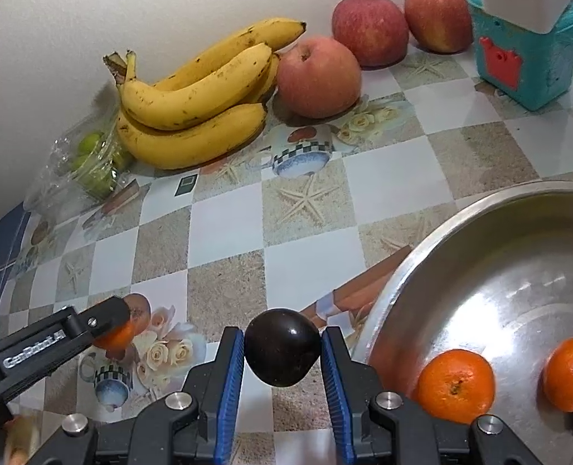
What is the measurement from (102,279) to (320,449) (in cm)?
25.6

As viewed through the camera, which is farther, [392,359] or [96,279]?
[96,279]

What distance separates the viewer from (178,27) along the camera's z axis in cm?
33.6

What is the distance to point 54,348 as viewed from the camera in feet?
0.36

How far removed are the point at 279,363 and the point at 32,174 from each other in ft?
2.03

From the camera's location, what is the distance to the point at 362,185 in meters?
0.23

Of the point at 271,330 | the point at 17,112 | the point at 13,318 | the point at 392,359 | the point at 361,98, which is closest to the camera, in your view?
the point at 271,330

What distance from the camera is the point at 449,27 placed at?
24.6 cm

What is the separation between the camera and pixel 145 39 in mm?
343

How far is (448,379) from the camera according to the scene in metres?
0.13

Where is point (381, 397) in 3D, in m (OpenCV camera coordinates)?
(0.024, 0.041, 0.076)

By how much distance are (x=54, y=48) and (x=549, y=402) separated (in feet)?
1.94

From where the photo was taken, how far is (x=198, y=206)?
28.7 cm

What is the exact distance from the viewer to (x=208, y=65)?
0.30 meters

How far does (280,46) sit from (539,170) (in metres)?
0.25

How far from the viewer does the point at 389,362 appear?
155mm

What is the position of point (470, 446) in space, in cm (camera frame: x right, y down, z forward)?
(4.3, 4.9, 5.9)

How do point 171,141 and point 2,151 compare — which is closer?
point 171,141

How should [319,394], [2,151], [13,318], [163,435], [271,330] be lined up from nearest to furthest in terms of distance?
[163,435] < [271,330] < [319,394] < [13,318] < [2,151]

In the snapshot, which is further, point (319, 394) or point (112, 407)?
point (112, 407)

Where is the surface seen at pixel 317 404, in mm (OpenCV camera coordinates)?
(18, 97, 175)
